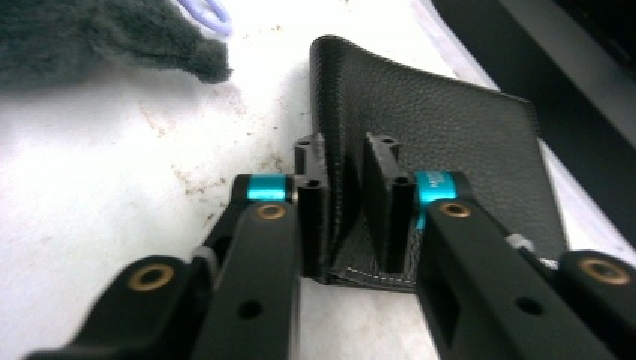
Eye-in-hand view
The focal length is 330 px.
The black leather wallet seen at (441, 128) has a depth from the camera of 0.130 meters.
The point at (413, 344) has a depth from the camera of 0.107 meters.
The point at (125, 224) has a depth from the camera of 0.098 meters.
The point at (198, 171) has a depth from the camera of 0.112 meters.
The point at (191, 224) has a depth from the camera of 0.104 meters.
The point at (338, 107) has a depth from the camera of 0.113 meters.
